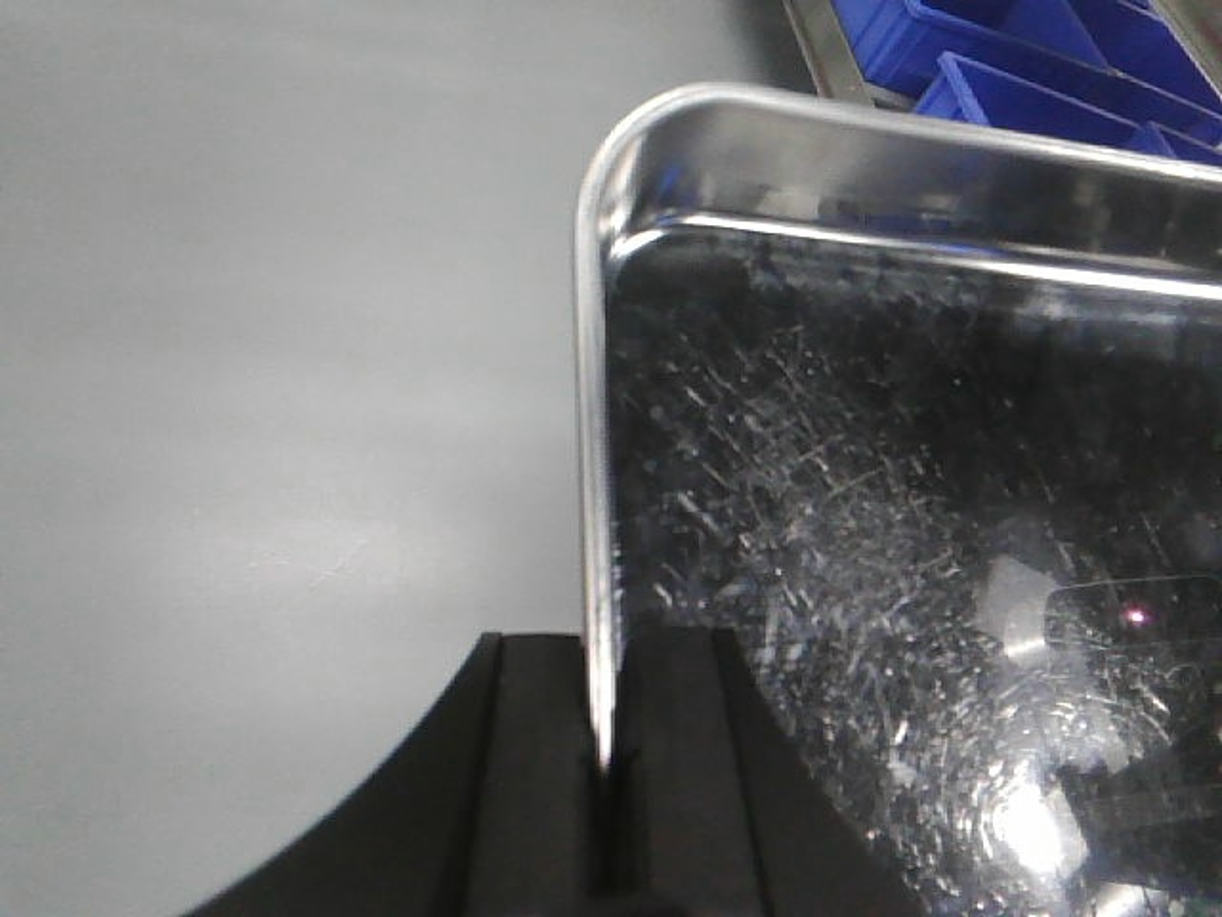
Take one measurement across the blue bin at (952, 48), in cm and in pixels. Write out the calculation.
Physical span ≈ 42.4 cm
Edge pixels: (854, 48), (1098, 48)
Span in pixels = 1098 - 854 = 244 px
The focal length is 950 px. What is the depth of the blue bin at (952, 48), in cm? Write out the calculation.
Depth = focal length · physical span / span in pixels = 950 · 42.4 / 244 = 165.1 cm
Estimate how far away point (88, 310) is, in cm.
135.8
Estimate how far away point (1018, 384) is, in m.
0.291
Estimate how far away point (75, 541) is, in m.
1.182
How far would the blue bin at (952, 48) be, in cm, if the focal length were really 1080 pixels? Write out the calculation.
Depth = focal length · physical span / span in pixels = 1080 · 42.4 / 244 = 187.7 cm
